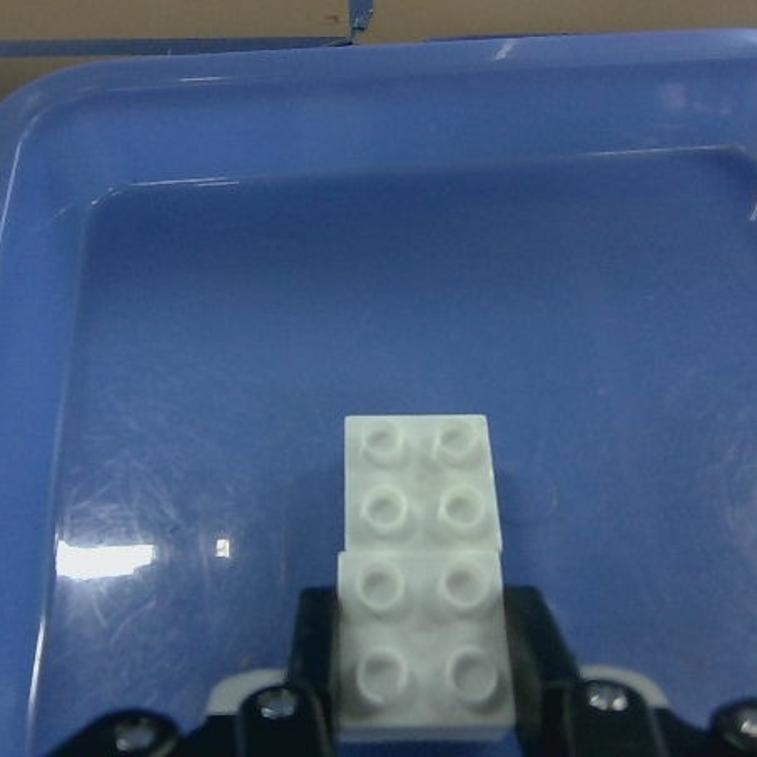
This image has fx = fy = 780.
The gripper is lined up with the white block at [420, 493] once it moves 0 millimetres to the right and 28 millimetres up.
Along the tool axis, the white block at [420, 493] sits beyond the tool tip by 7 millimetres.
